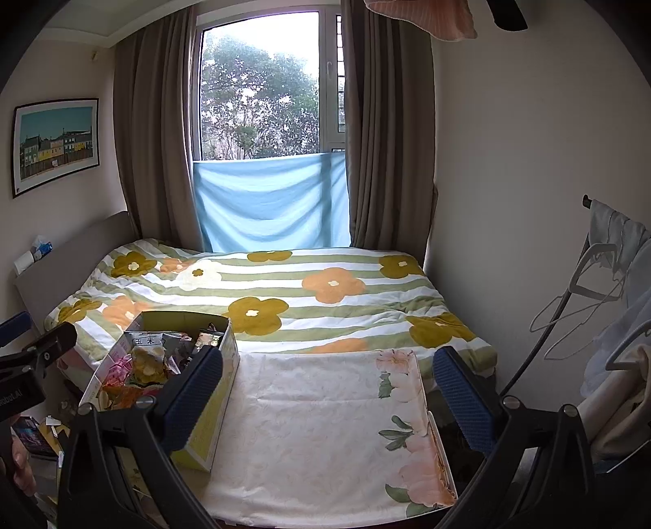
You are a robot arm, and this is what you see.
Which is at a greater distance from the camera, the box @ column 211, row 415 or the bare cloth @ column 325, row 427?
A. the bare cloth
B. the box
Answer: A.
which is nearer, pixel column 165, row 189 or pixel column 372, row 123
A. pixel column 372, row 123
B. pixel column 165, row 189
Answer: A.
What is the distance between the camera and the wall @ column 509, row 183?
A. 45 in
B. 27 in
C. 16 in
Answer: B.
